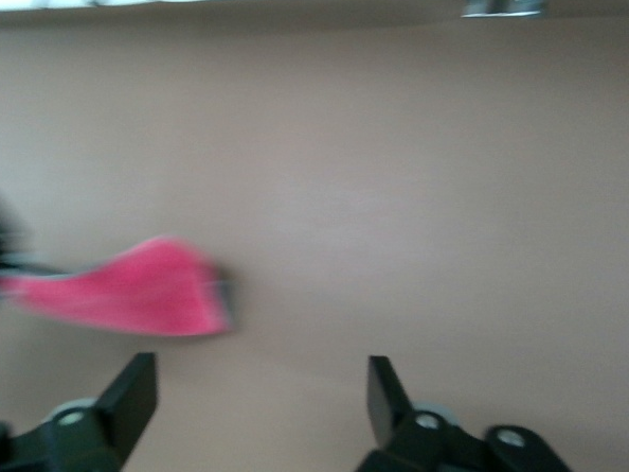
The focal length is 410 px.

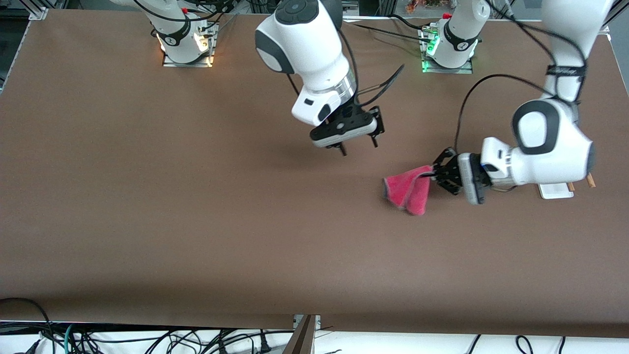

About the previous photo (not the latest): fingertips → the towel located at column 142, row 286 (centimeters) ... 31.8
